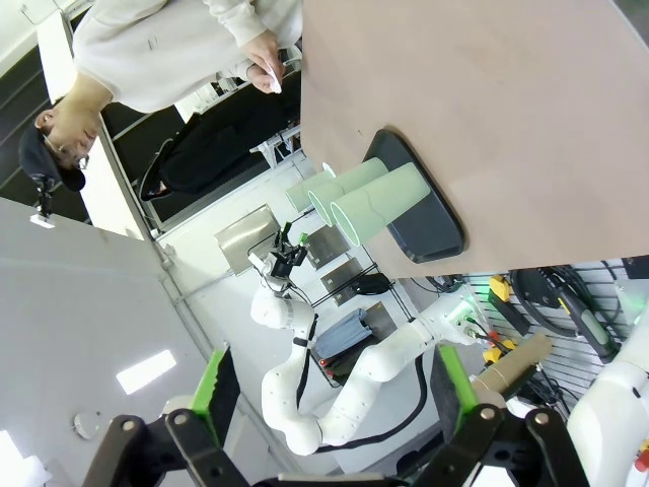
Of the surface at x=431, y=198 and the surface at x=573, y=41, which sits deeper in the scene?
the surface at x=431, y=198
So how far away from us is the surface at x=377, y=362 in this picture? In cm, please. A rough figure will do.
about 103 cm
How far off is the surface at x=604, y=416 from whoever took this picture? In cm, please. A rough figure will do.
about 29 cm
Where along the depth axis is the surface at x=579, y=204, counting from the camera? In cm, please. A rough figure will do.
about 31 cm
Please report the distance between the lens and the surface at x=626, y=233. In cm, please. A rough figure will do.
about 27 cm
